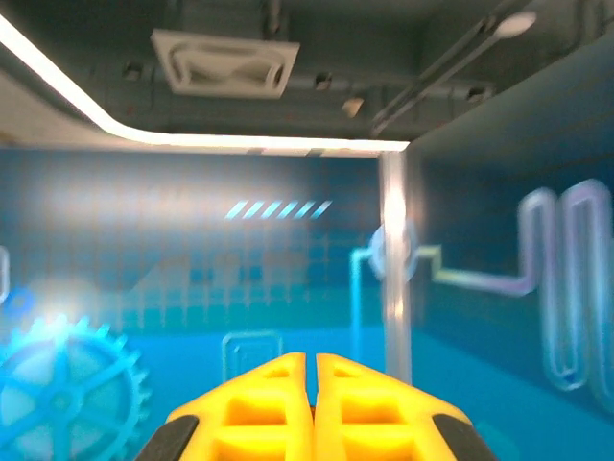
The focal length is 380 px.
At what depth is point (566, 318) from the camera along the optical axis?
14.42 inches

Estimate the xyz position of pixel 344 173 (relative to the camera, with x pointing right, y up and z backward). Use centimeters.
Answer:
(7.1, 11.9, -73.2)

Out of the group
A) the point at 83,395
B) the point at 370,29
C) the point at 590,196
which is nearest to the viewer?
the point at 590,196

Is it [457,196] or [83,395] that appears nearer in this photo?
[457,196]

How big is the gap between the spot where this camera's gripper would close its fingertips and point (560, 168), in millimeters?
384

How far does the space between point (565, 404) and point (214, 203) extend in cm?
57.9

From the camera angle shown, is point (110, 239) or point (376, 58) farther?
point (376, 58)

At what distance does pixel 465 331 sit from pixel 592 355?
0.196m

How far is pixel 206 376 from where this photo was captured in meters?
0.680

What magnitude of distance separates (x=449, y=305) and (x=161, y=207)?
0.512 meters

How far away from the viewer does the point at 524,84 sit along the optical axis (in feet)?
1.351

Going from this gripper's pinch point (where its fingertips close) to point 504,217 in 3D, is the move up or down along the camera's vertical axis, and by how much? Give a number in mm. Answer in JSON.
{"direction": "up", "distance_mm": 55}

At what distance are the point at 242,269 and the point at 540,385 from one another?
0.485 m

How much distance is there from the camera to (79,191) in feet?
2.118

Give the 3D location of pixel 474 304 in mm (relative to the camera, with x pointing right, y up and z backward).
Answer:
(227, -96, -512)

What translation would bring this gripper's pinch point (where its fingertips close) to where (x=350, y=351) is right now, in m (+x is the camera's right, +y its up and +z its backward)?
(0.080, -0.191, -0.633)

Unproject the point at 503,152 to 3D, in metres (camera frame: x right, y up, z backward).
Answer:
(0.234, 0.099, -0.448)

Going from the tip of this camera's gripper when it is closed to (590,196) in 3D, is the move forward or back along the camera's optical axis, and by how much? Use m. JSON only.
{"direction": "forward", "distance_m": 0.245}

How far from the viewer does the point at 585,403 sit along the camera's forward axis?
1.145 ft

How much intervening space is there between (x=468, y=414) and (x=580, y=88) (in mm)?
432

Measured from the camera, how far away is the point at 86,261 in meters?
0.647

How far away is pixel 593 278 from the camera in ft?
1.108

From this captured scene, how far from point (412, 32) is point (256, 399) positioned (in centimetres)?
370.0

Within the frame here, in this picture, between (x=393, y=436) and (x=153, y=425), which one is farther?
(x=153, y=425)

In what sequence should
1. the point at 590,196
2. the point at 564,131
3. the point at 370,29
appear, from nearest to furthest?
the point at 590,196, the point at 564,131, the point at 370,29

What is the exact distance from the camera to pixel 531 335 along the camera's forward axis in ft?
1.355

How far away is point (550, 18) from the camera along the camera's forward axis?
265.9cm
